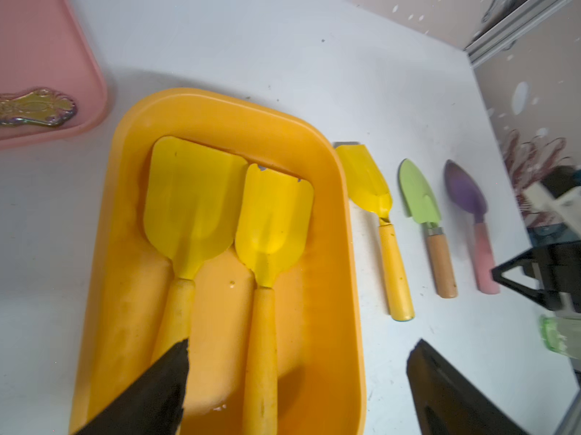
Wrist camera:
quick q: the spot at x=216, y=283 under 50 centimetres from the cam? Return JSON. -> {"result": true}
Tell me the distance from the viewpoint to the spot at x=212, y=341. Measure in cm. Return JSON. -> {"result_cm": 19.6}
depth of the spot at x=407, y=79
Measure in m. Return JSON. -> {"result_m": 0.414}
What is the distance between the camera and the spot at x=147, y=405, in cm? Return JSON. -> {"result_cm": 7.1}
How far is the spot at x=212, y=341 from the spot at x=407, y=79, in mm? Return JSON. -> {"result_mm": 467}
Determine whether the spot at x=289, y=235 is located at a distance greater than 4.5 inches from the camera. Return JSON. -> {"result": true}
